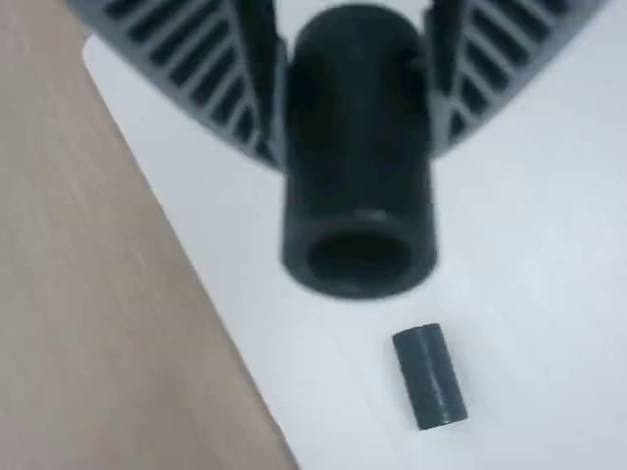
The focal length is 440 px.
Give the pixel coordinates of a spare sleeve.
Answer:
(428, 376)

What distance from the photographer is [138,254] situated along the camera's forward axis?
0.297 meters

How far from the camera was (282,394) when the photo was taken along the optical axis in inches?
12.79

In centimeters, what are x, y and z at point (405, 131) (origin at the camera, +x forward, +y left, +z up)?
(10.9, -2.4, 2.4)

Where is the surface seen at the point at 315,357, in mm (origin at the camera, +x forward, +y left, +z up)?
(334, -6, -98)

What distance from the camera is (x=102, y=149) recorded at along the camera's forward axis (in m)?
0.290

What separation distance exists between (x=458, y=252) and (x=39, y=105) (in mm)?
304

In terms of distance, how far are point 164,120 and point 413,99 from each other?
23.1cm

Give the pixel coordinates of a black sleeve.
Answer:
(358,196)

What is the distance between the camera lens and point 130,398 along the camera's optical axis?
29.3 cm

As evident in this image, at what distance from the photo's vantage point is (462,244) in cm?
34.2

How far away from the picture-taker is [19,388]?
273 millimetres

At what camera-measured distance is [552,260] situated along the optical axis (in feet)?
1.097

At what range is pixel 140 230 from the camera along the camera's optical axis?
0.976ft

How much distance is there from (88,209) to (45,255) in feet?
0.124

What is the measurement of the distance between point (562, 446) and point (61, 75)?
0.426 m
